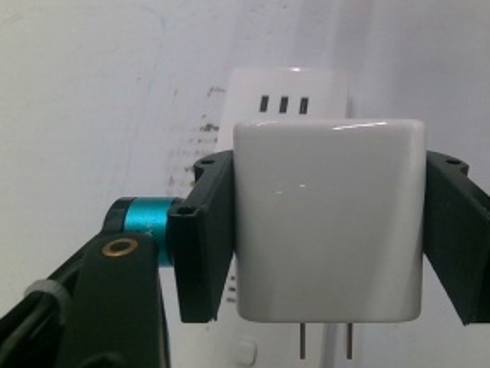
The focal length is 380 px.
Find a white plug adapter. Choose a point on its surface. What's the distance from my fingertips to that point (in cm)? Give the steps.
Where the fingertips would meet: at (325, 201), depth: about 11.4 cm
White plug adapter: at (330, 173), depth: about 9.0 cm
Forward = object depth - fingertip depth = 9.0 - 11.4 = -2.4 cm
Right of the fingertips: about -0.1 cm
Down from the fingertips: about -0.8 cm
Distance = sqrt(forward^2 + right^2 + down^2) = sqrt((-2.4)^2 + (-0.1)^2 + (-0.8)^2) = 2.5 cm
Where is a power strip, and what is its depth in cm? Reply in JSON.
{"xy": [244, 351], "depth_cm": 21.3}
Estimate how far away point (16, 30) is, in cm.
35.8
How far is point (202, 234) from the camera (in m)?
0.074
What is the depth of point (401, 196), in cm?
8.8
